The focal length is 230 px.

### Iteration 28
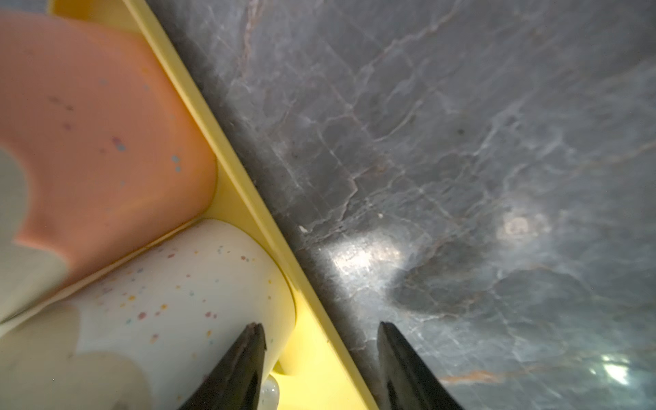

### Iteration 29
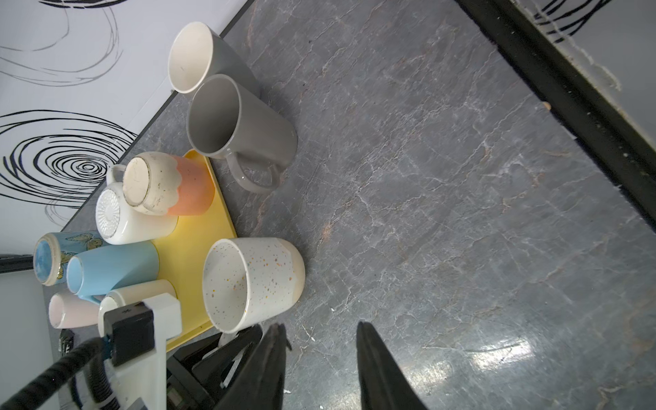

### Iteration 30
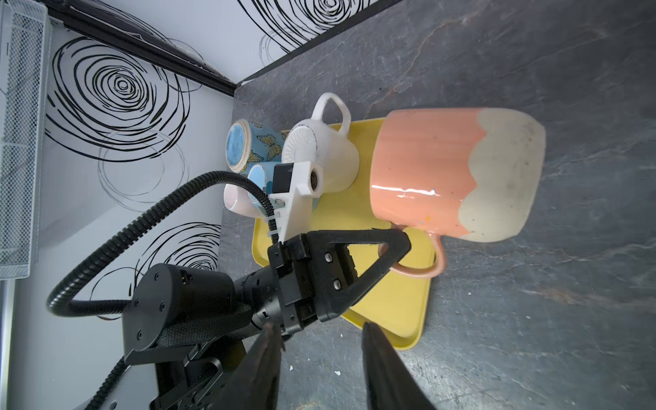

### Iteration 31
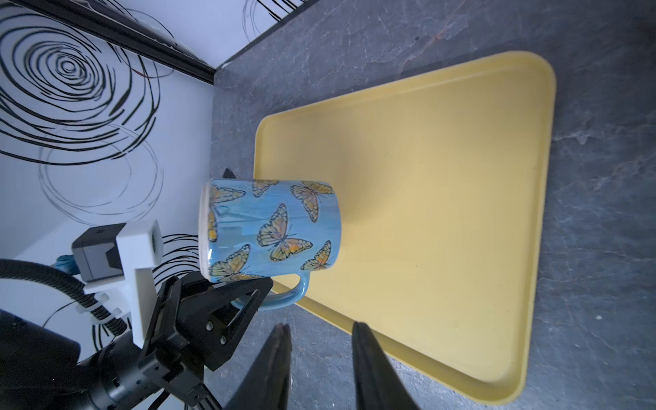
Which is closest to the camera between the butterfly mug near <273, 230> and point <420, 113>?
the butterfly mug near <273, 230>
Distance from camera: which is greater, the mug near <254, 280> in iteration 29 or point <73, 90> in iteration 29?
Point <73, 90> in iteration 29, I'd say.
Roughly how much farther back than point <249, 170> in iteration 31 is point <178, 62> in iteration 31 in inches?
About 4.2 inches.
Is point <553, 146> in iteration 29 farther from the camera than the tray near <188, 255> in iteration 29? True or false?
false
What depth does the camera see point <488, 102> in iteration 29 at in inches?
Close to 9.2 inches.
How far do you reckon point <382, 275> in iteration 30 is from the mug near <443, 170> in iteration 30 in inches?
3.4 inches or so.
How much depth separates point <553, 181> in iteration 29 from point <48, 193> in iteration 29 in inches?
I'd say 13.8 inches.
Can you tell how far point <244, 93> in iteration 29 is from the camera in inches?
It's roughly 9.0 inches from the lens.
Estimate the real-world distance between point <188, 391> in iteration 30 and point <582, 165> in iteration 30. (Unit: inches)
Just about 15.4 inches.
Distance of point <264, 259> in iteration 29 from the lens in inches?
Maybe 9.8 inches.
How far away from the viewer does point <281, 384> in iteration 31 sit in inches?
The camera is 2.8 inches from point <281, 384> in iteration 31.
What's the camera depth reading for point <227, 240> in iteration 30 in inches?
Point <227, 240> in iteration 30 sits about 25.3 inches away.
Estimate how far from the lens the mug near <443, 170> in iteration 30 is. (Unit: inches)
Depth: 5.5 inches.
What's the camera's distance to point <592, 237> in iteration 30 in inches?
That's 7.3 inches.
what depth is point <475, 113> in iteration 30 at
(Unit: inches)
I'd say 5.5 inches.
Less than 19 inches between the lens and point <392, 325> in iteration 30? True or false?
true
